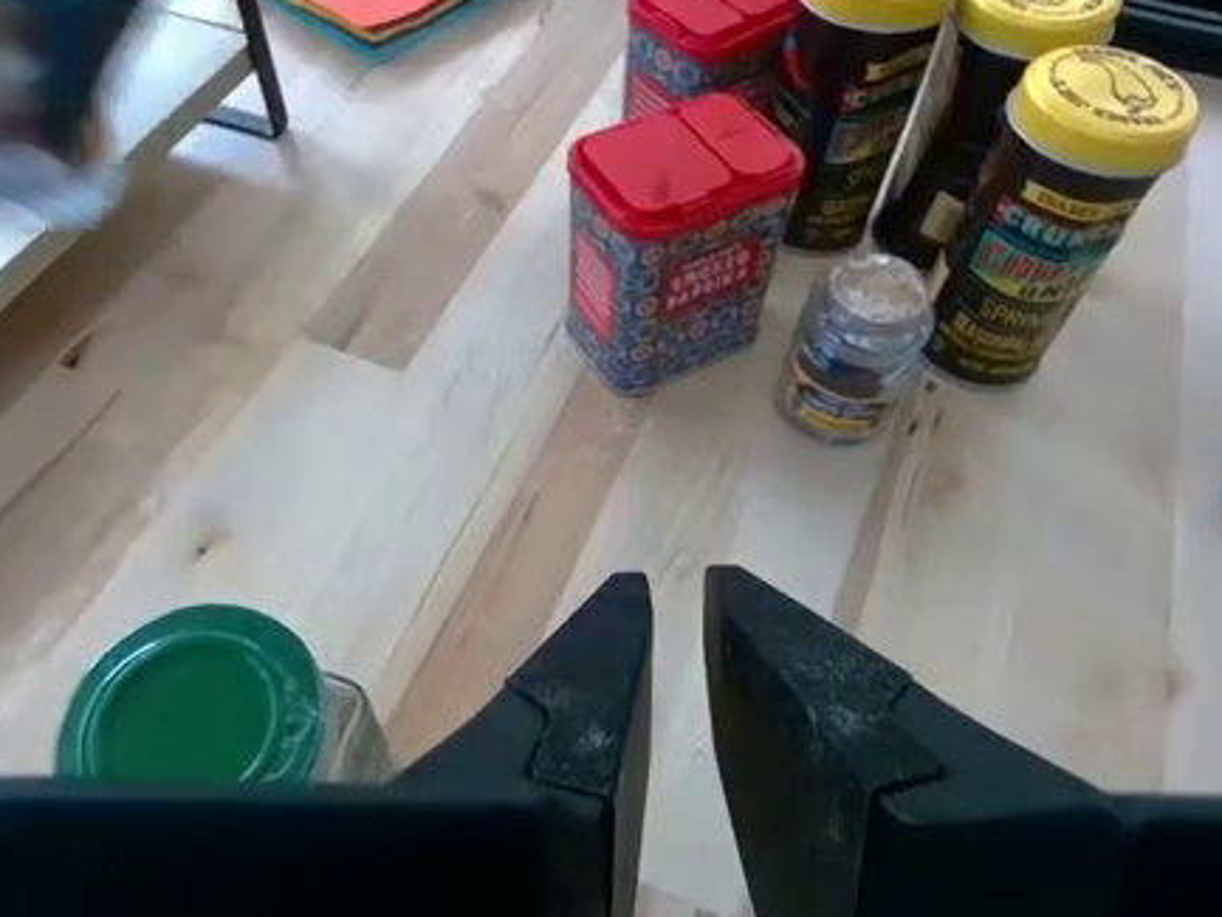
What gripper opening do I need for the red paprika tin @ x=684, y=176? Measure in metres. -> About 0.068 metres.
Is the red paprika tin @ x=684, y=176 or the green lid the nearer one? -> The green lid.
